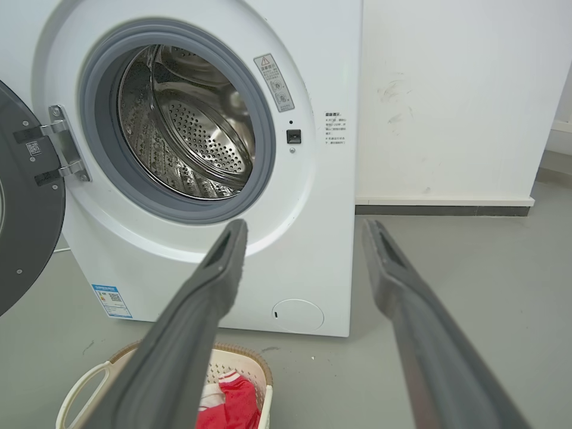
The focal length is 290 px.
What's the distance from my viewpoint to point (323, 140) (centimetres)? Number only.
43.5
How far from the camera would you say point (295, 353) is (centimetres)? Number only.
67.0
What's the z-distance of point (303, 120) from the camera (centimetres)? Number only.
44.3
Distance from camera to point (89, 192) minus distance to point (47, 75): what is it (centimetres)? Number only.
10.2
What is the depth separation between point (292, 23) and point (545, 198), the farther of the two (centimetres)? Number only.
76.8
In the actual world, point (295, 353) is how far from point (323, 140) (centimetres)? Number only.
48.8
